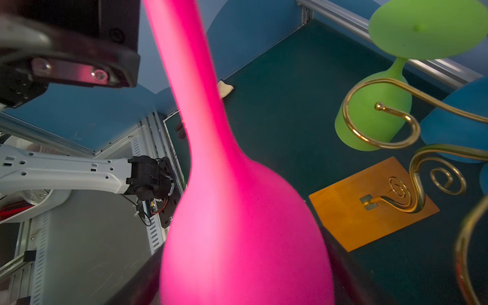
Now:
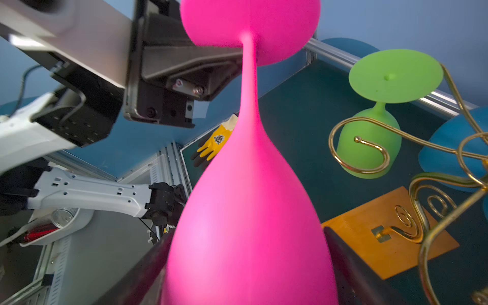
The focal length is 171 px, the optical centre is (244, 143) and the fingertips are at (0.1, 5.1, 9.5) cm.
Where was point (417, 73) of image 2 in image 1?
[456, 22]
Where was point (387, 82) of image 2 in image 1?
[417, 34]
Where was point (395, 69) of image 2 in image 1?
[428, 16]
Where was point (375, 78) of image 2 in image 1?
[402, 29]
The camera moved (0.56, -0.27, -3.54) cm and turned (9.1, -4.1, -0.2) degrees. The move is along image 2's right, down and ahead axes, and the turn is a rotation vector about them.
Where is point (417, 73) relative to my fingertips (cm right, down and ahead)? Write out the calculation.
Match in image 1: (456, 22)
Lens distortion: small
With the camera's turn undone = (456, 22) rotated by (-9.1, 4.1, 0.2) degrees = (467, 51)
Shift in x = 467 - 417 = 50 px
Pixels from centre = 467 - 244 = 223 px
Depth = (focal length × move right - pixels from centre × move ahead) / shift = (171 × 0.56 - 223 × (-3.54)) / 50 = (95.76 - (-789.42)) / 50 = 885.18 / 50 = 17.7 cm
Right of the camera ≈ 18.0 cm
Down from the camera ≈ -6.6 cm
From the fingertips = (right, down, depth) - fingertips = (18.0, -6.6, 17.7) - (0.1, 5.1, 9.5) = (17.9, -11.7, 8.2) cm
Between the fingers? no
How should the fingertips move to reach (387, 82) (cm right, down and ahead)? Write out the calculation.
Match in image 1: (417, 34)
Lens distortion: small
With the camera's turn undone = (417, 34) rotated by (-9.1, 4.1, 0.2) degrees = (427, 63)
Shift in x = 427 - 387 = 40 px
Pixels from centre = 427 - 244 = 183 px
Depth = (focal length × move right - pixels from centre × move ahead) / shift = (171 × 0.56 - 183 × (-3.54)) / 40 = (95.76 - (-647.82)) / 40 = 743.58 / 40 = 18.6 cm
Right of the camera ≈ 15.6 cm
Down from the camera ≈ -6.1 cm
From the fingertips = (right, down, depth) - fingertips = (15.6, -6.1, 18.6) - (0.1, 5.1, 9.5) = (15.5, -11.2, 9.1) cm
Between the fingers? no
